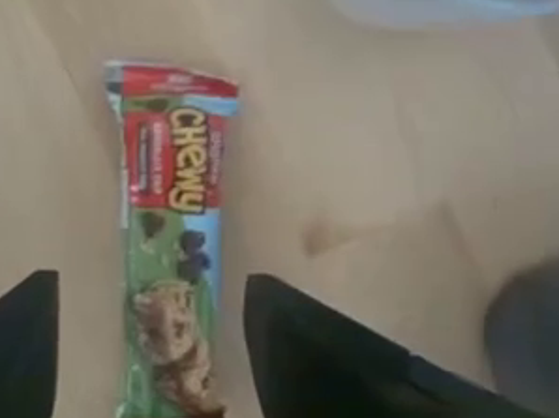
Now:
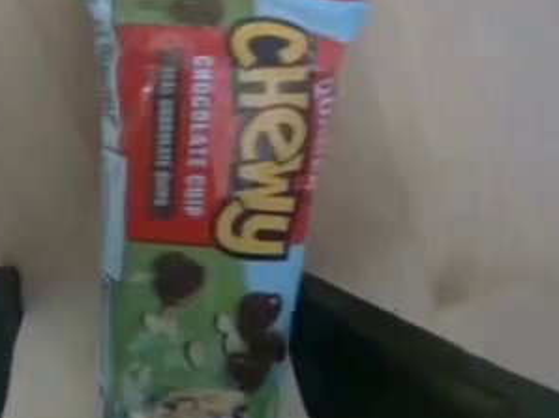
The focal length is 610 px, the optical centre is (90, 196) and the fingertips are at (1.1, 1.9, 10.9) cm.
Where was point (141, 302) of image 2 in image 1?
[137, 237]
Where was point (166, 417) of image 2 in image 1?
[151, 296]
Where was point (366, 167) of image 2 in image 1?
[260, 184]
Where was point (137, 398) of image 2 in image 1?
[137, 286]
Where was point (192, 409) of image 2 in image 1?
[165, 291]
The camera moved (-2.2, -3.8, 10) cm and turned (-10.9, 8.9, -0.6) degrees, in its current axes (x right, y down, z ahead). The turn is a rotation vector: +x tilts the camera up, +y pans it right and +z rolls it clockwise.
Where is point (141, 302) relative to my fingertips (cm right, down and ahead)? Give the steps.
Match in image 1: (137, 237)
Lens distortion: small
Without the rotation = (137, 237) rotated by (10.9, -8.9, 0.6) degrees = (42, 120)
Parallax in y = 120 - 302 = -182 px
Pixels from centre = 120 - 196 = -76 px
Depth = (focal length * move down - pixels from centre * move ahead) / parallax = (610 * (-3.8) - (-76) * 10) / (-182) = (-2318 - (-760)) / (-182) = -1558 / (-182) = 8.6 cm
Right of the camera = (x - centre x) * depth / focal length = (141 - 90) * 8.6 / 610 = 0.7 cm
Down from the camera = (y - centre y) * depth / focal length = (302 - 196) * 8.6 / 610 = 1.5 cm
Offset = (right, down, depth) - fingertips = (0.7, 1.5, 8.6) - (1.1, 1.9, 10.9) = (-0.4, -0.4, -2.3) cm
Is that point where the fingertips would close? maybe
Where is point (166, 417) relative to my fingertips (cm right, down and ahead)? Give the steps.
Match in image 1: (151, 296)
Lens distortion: small
Without the rotation = (151, 296) rotated by (10.9, -8.9, 0.6) degrees = (55, 179)
Parallax in y = 179 - 417 = -238 px
Pixels from centre = 179 - 196 = -17 px
Depth = (focal length * move down - pixels from centre * move ahead) / parallax = (610 * (-3.8) - (-17) * 10) / (-238) = (-2318 - (-170)) / (-238) = -2148 / (-238) = 9.0 cm
Right of the camera = (x - centre x) * depth / focal length = (166 - 90) * 9.0 / 610 = 1.1 cm
Down from the camera = (y - centre y) * depth / focal length = (417 - 196) * 9.0 / 610 = 3.3 cm
Offset = (right, down, depth) - fingertips = (1.1, 3.3, 9.0) - (1.1, 1.9, 10.9) = (0.0, 1.4, -1.9) cm
Is that point where the fingertips would close? yes
